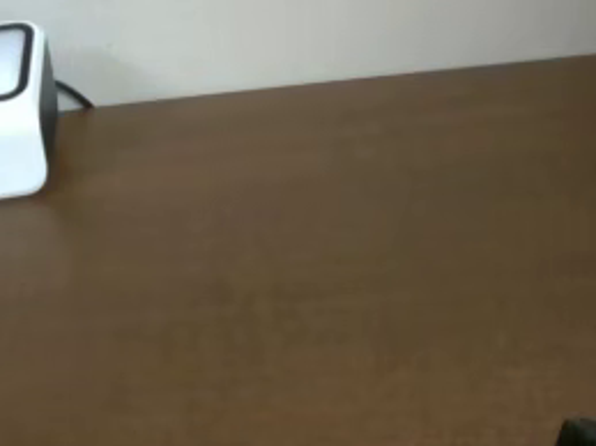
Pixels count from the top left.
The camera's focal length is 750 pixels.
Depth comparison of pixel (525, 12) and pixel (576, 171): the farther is pixel (525, 12).
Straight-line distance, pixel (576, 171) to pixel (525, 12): 18.9 cm.
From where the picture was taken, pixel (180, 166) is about 52.0 cm away.
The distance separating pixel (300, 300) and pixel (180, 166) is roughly 17.2 cm.
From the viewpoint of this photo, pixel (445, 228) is 44.2 cm away.
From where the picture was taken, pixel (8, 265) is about 42.6 cm away.
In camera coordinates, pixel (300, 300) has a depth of 39.1 cm.
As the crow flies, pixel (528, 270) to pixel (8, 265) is 28.8 cm.
